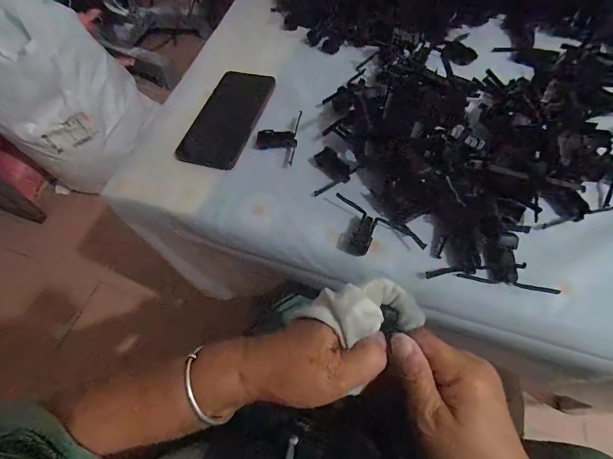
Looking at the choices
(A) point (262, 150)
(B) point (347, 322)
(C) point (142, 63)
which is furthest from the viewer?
(C) point (142, 63)

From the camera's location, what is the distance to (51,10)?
33.16 inches

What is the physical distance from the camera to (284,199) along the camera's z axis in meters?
0.393

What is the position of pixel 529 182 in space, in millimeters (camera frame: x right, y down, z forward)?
(229, -48, 376)

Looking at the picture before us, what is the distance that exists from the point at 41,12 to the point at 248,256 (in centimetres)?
92.4

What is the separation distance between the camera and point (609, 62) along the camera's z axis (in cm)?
46.5

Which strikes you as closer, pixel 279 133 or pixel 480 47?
pixel 279 133

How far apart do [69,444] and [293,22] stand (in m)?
0.589

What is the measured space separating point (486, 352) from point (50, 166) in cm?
99.5

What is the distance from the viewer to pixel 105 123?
35.16 inches

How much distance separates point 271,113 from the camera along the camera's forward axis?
45.8 centimetres

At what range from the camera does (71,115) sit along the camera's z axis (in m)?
0.814

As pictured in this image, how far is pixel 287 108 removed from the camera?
0.465 metres

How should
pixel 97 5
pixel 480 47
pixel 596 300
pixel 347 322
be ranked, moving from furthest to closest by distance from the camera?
1. pixel 97 5
2. pixel 480 47
3. pixel 596 300
4. pixel 347 322

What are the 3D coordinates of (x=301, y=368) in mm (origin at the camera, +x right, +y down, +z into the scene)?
(-4, 90, 230)

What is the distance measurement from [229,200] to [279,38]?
11.79 inches

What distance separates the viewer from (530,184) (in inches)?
14.76

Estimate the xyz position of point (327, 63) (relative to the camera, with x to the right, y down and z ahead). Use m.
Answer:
(0.028, -0.239, 0.509)

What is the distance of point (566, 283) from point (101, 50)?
106.3cm

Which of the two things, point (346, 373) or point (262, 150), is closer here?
point (346, 373)

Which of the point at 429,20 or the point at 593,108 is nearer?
the point at 593,108

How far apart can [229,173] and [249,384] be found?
252mm

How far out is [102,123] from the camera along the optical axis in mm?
889
